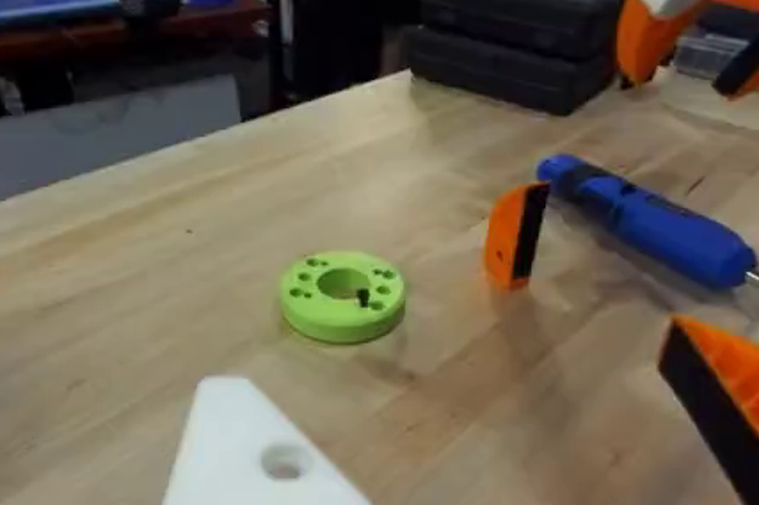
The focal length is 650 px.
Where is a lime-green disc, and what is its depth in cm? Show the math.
Location: (342, 285)
Edges: (281, 297), (404, 297)
Size in pixels = 404 - 281 = 123 px
Physical size ~ 8.5 cm
Distance from the camera = focal length * physical size / size in pixels = 650 * 8.5 / 123 = 44.9 cm
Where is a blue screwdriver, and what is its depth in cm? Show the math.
Location: (692, 244)
Edges: (643, 252), (669, 201)
Size in pixels = sqrt((669 - 643)**2 + (252 - 201)**2) = 57 px
Physical size ~ 4.4 cm
Distance from the camera = focal length * physical size / size in pixels = 650 * 4.4 / 57 = 50.2 cm
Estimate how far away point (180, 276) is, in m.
0.497
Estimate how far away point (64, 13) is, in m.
1.343
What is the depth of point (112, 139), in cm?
152.7
